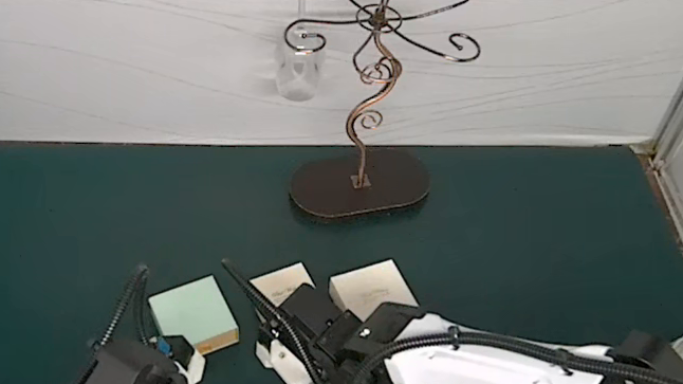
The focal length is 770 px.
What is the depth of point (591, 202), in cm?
119.2
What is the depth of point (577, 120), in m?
1.231
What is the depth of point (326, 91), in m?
1.074
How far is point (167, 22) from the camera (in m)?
1.126
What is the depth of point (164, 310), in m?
1.005
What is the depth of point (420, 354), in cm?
62.0
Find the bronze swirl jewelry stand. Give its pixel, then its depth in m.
(382, 48), 0.988 m
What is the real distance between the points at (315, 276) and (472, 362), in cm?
45.9
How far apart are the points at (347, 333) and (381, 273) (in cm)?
31.2
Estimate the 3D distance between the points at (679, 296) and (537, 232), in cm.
21.0
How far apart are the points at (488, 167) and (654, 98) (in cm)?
28.0
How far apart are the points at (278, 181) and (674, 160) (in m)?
0.649
